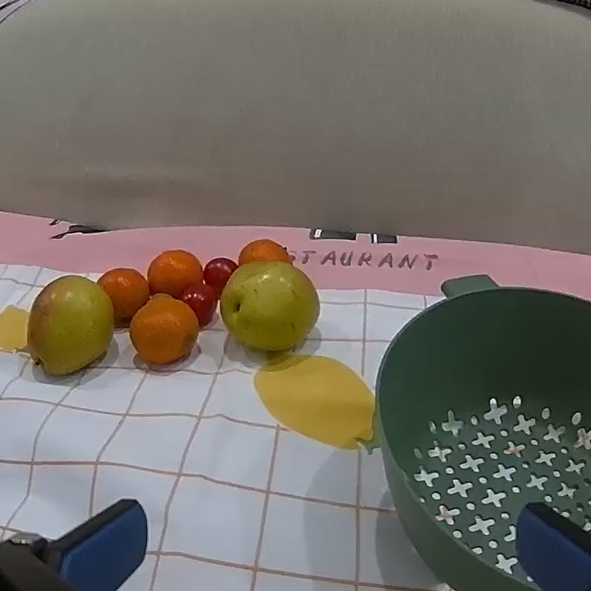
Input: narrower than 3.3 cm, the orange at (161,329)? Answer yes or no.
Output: no
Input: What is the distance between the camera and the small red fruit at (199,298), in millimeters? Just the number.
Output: 406
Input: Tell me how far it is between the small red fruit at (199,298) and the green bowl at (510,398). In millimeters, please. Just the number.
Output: 227
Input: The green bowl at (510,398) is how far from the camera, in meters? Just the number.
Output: 0.353
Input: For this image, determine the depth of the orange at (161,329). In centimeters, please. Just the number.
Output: 36.5
